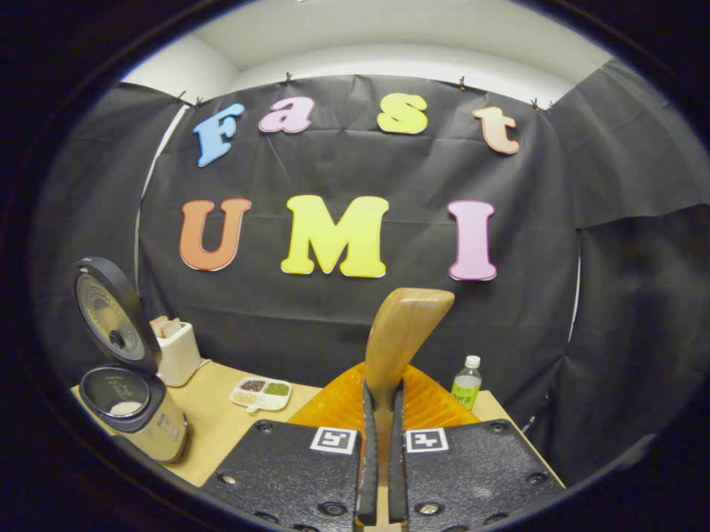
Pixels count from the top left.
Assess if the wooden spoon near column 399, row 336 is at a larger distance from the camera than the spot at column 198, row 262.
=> no
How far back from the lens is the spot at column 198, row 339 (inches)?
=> ~28.9in
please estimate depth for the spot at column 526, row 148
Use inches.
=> ~27.2in
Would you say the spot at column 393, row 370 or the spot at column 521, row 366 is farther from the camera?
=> the spot at column 521, row 366
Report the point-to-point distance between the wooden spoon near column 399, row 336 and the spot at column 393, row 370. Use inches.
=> ~0.8in
